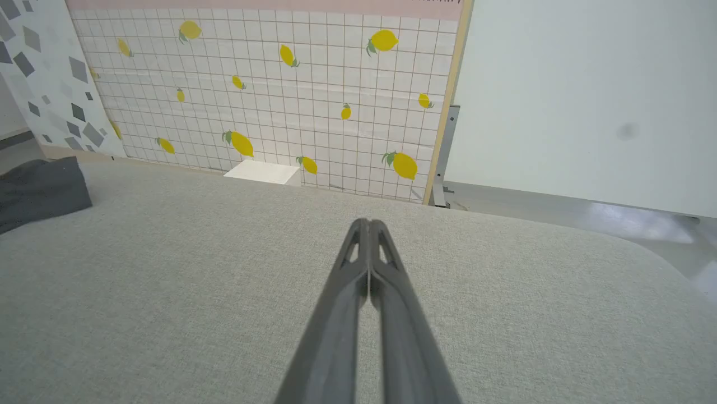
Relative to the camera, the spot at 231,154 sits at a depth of 105 cm.
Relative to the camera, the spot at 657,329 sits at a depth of 27 cm.
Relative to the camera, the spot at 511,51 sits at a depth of 85 cm.
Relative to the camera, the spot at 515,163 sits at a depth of 102 cm.
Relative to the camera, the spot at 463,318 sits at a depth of 26 cm.
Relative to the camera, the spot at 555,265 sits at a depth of 33 cm.
